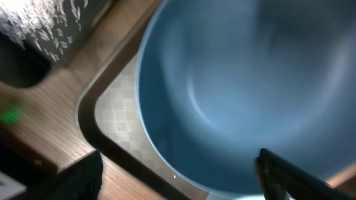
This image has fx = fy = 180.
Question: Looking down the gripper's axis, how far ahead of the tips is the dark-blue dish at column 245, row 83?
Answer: The remaining forward travel before the fingers are even with the dark-blue dish at column 245, row 83 is 9.9 cm.

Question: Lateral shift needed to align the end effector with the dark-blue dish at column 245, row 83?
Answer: The left-right offset of the dark-blue dish at column 245, row 83 with respect to the end effector is 6.8 cm to the right.

